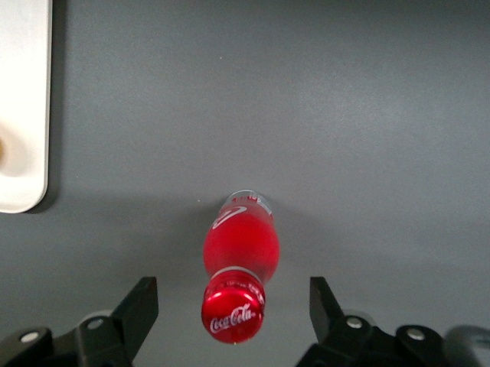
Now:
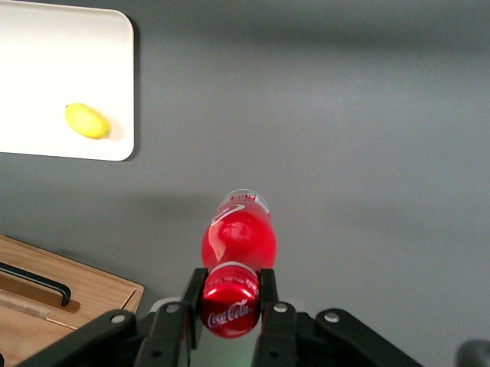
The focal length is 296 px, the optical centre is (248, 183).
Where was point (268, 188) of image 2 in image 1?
[302, 270]
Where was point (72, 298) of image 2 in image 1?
out of view
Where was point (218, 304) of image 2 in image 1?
moved
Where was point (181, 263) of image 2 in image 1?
out of view
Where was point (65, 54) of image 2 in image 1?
out of view
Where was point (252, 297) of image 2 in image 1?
moved
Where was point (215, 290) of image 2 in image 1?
moved
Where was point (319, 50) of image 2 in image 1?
[408, 20]
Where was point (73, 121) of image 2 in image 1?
out of view
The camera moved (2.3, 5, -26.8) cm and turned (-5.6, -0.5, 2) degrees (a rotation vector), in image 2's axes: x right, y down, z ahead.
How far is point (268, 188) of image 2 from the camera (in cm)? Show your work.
In image 1: (302, 270)
Lens distortion: small
Without the rotation = (302, 270) rotated by (5.6, 0.5, -2) degrees = (306, 238)
Shift in y = 238 - 188 = 50 px
Pixels from centre = 238 - 183 = 55 px
Depth = (focal length × move down - pixels from centre × move ahead) / shift = (296 × 5 - 55 × (-26.8)) / 50 = (1480 - (-1474)) / 50 = 2954 / 50 = 59.1 cm
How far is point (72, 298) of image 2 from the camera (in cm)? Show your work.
In image 1: out of view, so can't triangulate
Depth ≈ 52.9 cm
